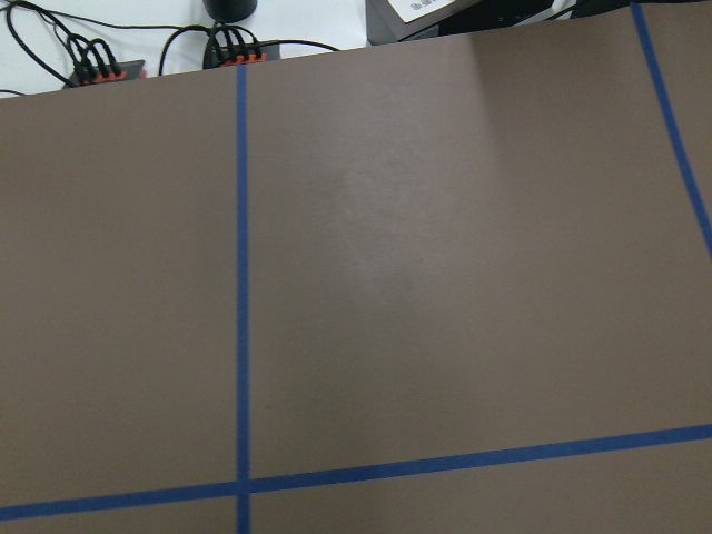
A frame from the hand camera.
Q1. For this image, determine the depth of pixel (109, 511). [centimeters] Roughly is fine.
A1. 39 centimeters or so.

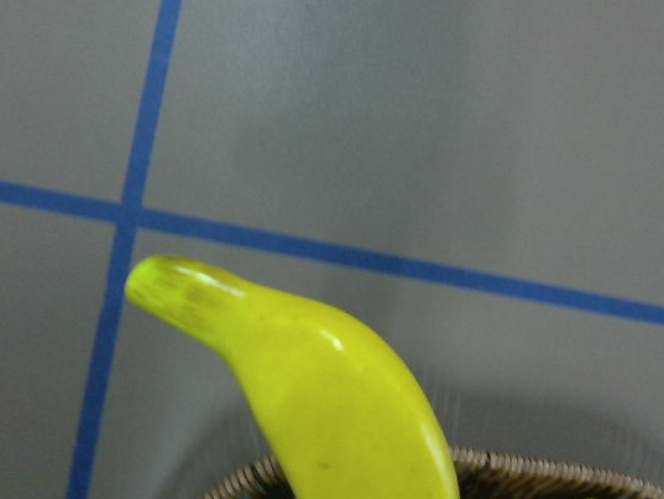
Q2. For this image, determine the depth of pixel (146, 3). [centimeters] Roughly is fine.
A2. 29 centimeters or so.

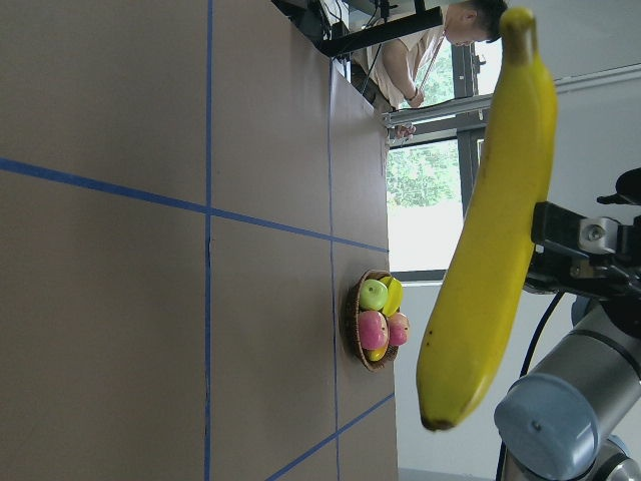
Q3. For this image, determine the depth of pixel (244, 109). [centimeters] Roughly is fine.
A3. 72 centimeters or so.

